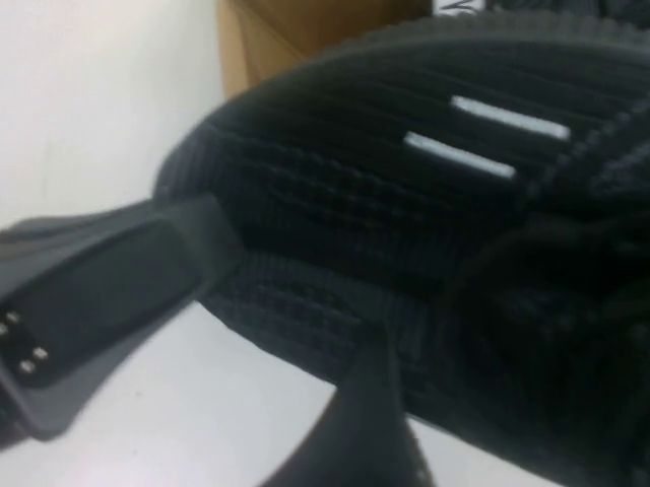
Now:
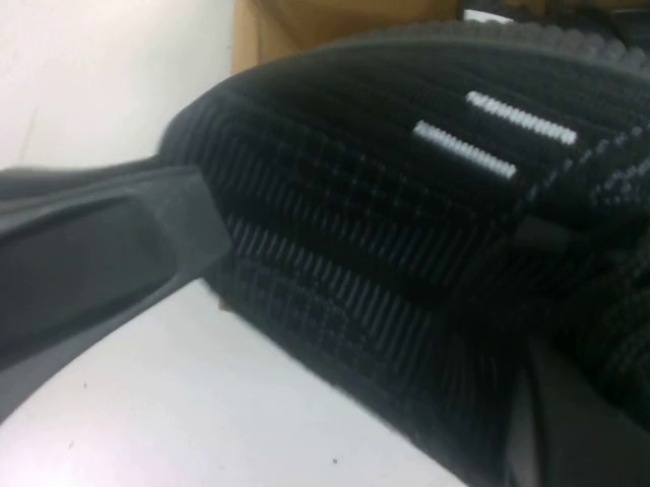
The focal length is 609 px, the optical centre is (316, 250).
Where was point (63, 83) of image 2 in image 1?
[74, 123]
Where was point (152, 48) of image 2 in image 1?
[151, 74]
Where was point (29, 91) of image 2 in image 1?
[44, 136]
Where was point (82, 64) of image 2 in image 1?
[89, 101]
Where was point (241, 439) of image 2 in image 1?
[293, 431]
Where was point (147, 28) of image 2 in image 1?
[143, 57]
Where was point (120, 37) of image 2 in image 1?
[119, 69]
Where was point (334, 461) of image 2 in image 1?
hidden
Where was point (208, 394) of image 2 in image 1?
[255, 393]
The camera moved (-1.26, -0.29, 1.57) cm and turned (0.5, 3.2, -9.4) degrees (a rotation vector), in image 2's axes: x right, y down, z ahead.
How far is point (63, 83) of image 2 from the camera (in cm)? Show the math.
Match in image 1: (74, 123)
Lens distortion: small
Without the rotation = (74, 123) rotated by (-0.5, -3.2, 9.4) degrees = (59, 84)
Disparity in x = 59 − 63 = -4 px, too small to triangulate
Estimated depth ≈ 67.3 cm
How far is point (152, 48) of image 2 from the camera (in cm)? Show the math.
Match in image 1: (151, 74)
Lens distortion: small
Without the rotation = (151, 74) rotated by (-0.5, -3.2, 9.4) degrees = (146, 49)
Disparity in x = 146 − 152 = -6 px, too small to triangulate
Estimated depth ≈ 62.5 cm
